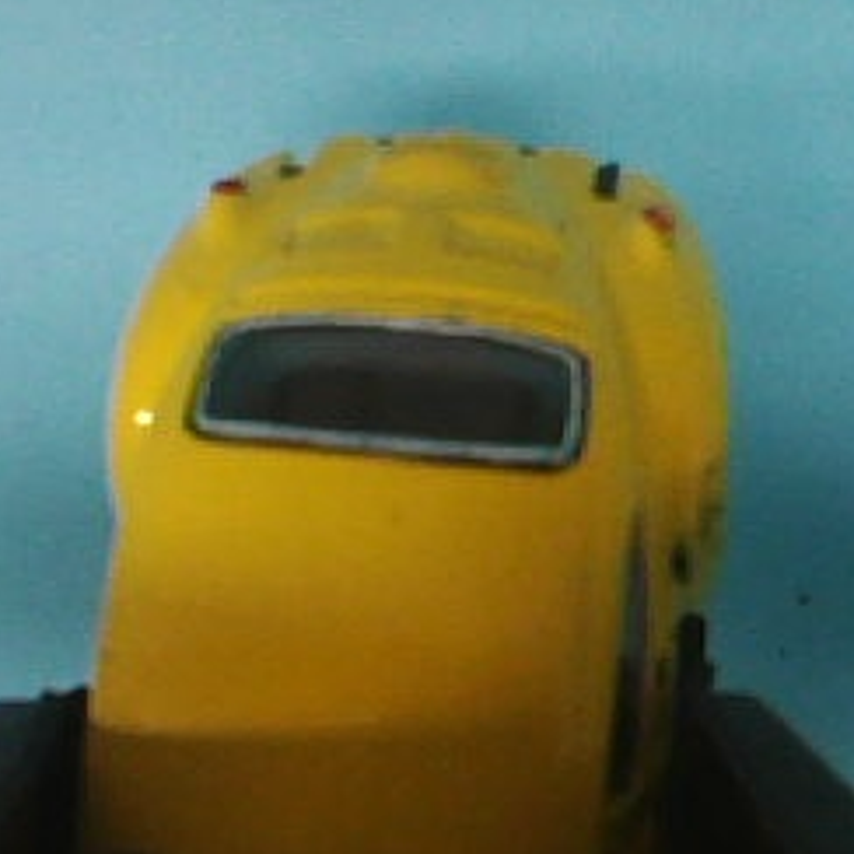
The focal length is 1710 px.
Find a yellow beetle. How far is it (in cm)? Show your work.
Pixel: (421, 421)
Opposite edges: (88, 718), (660, 767)
Span in pixels = √((660 − 88)² + (767 − 718)²) = 574 px
Actual span ≈ 3.8 cm
Distance from the camera = focal length × actual span / span in pixels = 1710 × 3.8 / 574 = 11.3 cm
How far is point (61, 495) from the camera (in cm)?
19.4
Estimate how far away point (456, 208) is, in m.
0.12
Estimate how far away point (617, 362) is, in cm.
11.7
